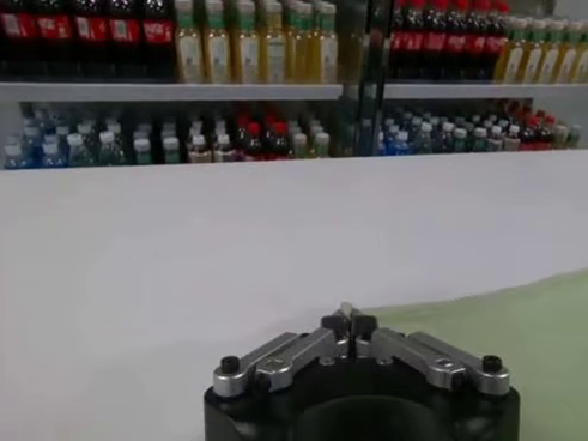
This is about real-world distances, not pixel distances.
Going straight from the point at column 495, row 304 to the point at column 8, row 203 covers 37.8 cm.
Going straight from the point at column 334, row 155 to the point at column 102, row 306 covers 107.4 cm.
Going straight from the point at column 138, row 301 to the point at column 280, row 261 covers 9.4 cm.
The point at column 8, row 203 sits 33.5 cm from the camera.
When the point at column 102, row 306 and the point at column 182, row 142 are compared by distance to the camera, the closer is the point at column 102, row 306.
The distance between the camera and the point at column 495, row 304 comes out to 24.8 cm.
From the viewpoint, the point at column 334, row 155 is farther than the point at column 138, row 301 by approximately 101.0 cm.
